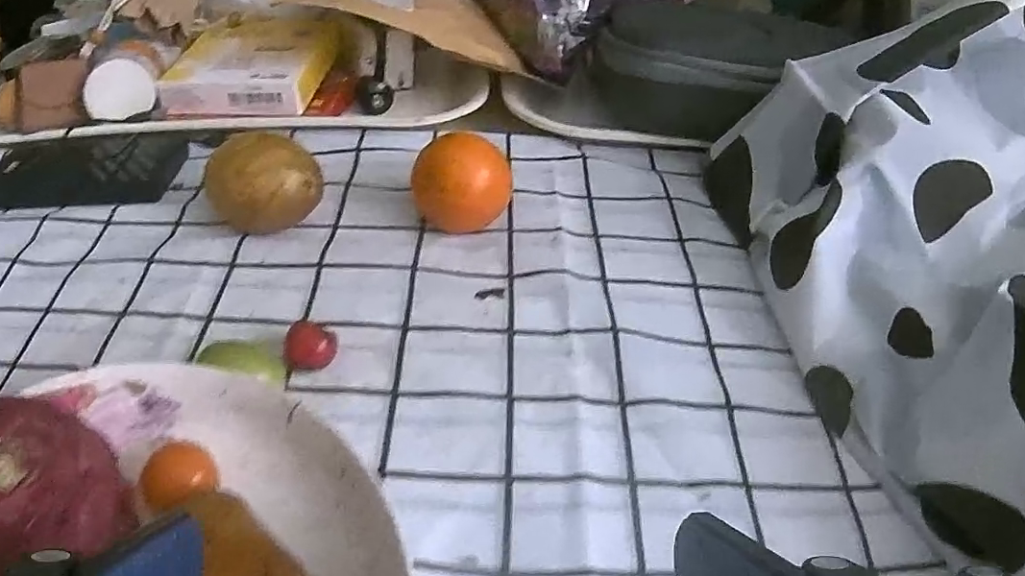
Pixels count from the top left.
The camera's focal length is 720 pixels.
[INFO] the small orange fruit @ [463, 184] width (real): 5.1 cm
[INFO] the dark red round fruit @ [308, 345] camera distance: 29.6 cm
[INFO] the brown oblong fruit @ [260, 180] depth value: 34.5 cm
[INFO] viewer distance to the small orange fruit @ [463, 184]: 34.9 cm
